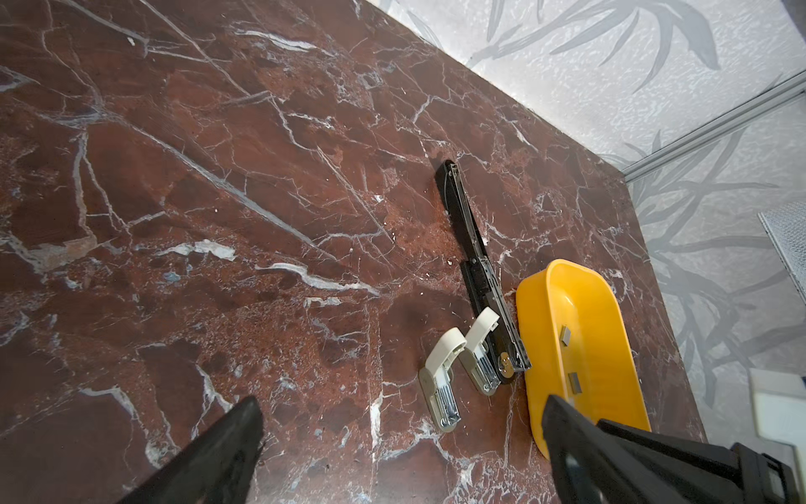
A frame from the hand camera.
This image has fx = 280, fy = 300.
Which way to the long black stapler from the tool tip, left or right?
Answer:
Right.
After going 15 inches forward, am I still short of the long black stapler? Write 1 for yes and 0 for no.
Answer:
0
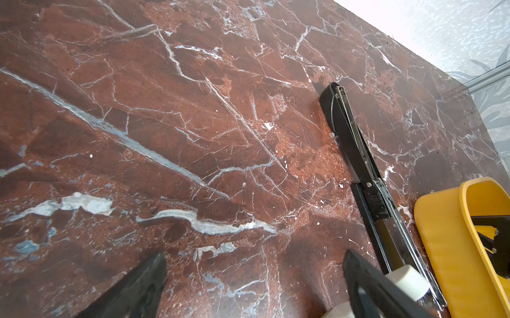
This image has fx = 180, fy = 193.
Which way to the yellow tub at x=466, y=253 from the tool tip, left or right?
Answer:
Right.
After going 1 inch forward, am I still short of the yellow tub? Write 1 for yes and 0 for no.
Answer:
1
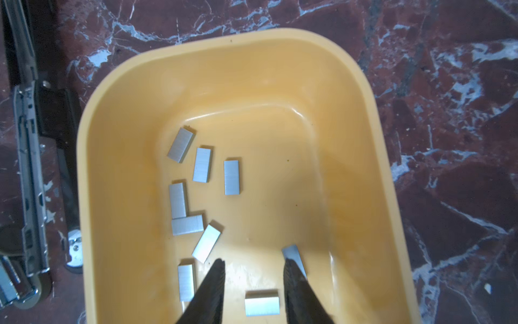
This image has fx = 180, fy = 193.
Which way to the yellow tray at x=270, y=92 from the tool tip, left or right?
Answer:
Right.
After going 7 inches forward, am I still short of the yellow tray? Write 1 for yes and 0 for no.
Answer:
0
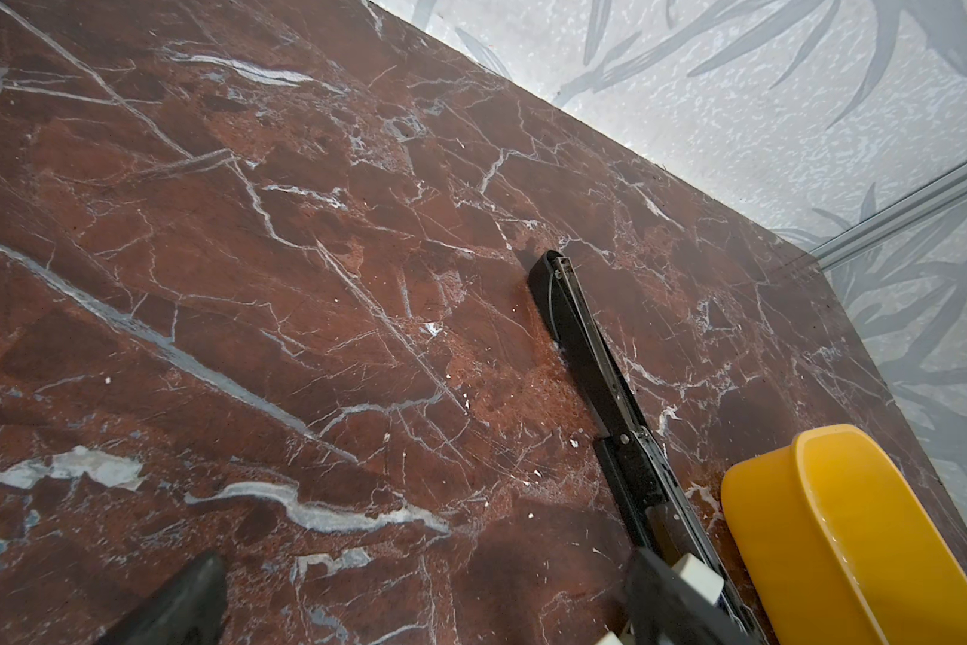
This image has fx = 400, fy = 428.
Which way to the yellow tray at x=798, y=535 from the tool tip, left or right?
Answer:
Right.
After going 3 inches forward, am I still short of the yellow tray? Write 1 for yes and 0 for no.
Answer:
1
